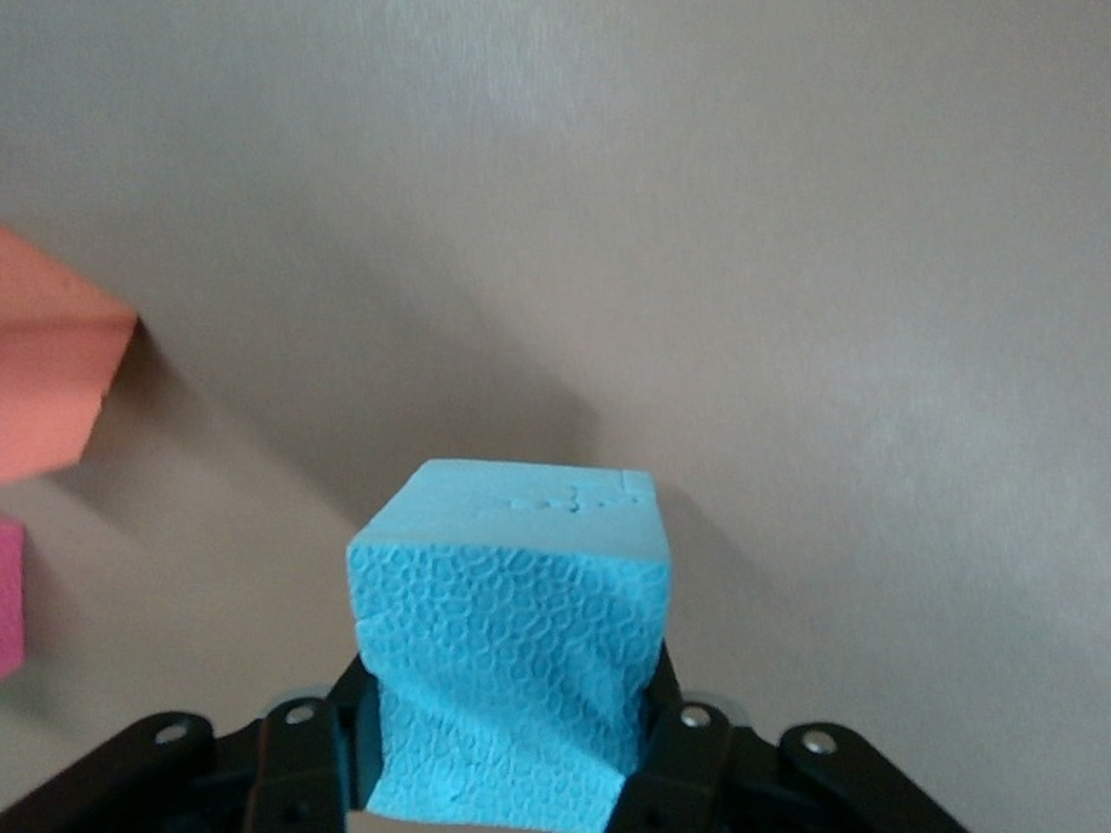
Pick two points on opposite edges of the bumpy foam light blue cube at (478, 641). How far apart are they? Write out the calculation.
Physical size ~ 5.5 cm
Opposite edges: (357, 633), (657, 655)
Size in the image = sqrt((657 - 357)**2 + (655 - 633)**2) = 301 px
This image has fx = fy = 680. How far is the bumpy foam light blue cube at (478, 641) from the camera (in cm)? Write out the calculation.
Distance = focal length * physical size / size in the image = 680 * 5.5 / 301 = 12.4 cm
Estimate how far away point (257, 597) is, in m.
0.235
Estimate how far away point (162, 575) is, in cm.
23.8
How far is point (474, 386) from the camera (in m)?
0.208
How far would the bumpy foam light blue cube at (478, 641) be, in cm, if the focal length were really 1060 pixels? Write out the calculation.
Distance = focal length * physical size / size in the image = 1060 * 5.5 / 301 = 19.4 cm
